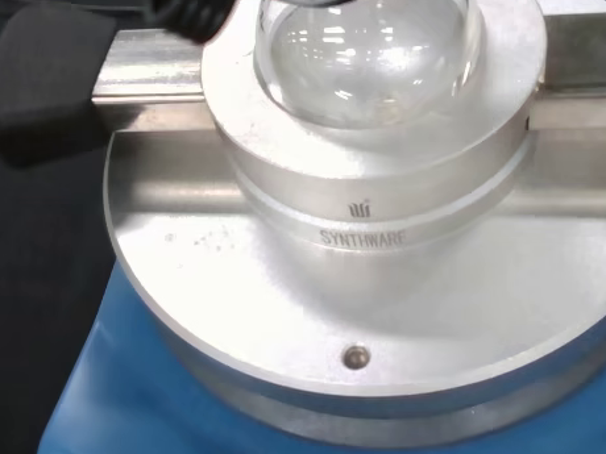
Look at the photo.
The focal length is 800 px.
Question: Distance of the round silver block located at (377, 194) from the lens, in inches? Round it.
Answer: The round silver block located at (377, 194) sits about 7 in away.

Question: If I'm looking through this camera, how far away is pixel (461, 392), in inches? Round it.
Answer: Roughly 7 in.

